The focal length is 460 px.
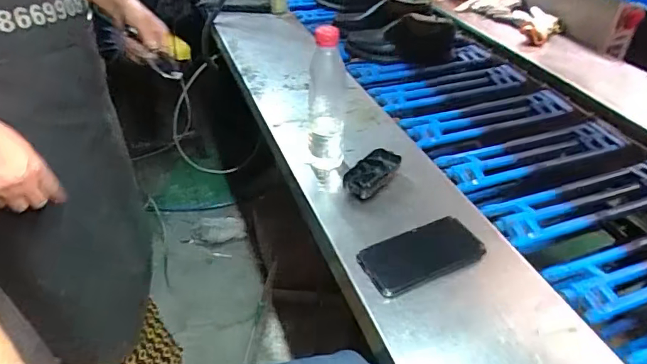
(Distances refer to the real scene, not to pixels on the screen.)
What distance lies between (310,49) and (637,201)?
0.79m

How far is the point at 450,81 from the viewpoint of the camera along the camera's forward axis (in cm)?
116.7

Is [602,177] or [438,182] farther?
[602,177]

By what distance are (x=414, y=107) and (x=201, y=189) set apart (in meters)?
1.27

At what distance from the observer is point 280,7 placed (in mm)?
1449

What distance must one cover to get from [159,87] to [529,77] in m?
1.30

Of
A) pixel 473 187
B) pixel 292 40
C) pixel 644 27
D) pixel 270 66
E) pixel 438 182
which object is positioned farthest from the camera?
pixel 644 27

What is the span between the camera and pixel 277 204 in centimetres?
201.2

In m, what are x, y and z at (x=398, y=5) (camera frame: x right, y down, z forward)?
(0.213, -0.500, 1.292)

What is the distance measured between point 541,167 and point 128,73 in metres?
1.49

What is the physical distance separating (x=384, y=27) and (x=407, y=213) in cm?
73.9

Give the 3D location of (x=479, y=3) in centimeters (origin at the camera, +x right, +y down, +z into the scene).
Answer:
(53.1, -60.8, 154.3)

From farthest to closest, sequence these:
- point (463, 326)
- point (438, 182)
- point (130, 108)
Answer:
point (130, 108)
point (438, 182)
point (463, 326)

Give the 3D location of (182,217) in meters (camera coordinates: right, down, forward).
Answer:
(-0.578, 0.146, 1.900)

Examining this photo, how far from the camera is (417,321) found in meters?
0.54

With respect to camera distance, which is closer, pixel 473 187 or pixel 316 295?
pixel 473 187

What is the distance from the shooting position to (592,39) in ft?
4.31

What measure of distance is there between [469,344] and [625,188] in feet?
1.75

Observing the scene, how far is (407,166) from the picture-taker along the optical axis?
0.78 meters

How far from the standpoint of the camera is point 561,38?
1.35 m

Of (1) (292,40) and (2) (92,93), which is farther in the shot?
(1) (292,40)

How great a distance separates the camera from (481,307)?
1.818 feet

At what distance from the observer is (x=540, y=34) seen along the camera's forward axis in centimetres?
130.7
